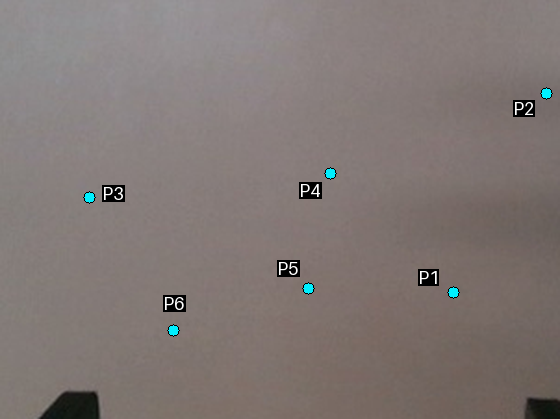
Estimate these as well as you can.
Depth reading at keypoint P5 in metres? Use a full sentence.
Keypoint P5 has a depth from the camera of 0.593 metres.
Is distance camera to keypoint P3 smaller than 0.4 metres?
No.
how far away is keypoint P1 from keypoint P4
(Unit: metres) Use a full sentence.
distance from keypoint P4 to keypoint P1 is roughly 0.139 metres
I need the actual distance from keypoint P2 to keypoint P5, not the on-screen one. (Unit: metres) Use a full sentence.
A string stretched from keypoint P2 to keypoint P5 would measure 0.245 metres.
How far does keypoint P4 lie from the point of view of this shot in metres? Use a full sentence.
The z-distance from the camera to keypoint P4 is 0.570 metres.
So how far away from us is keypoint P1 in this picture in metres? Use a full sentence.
The range from the camera to keypoint P1 is 0.579 metres.
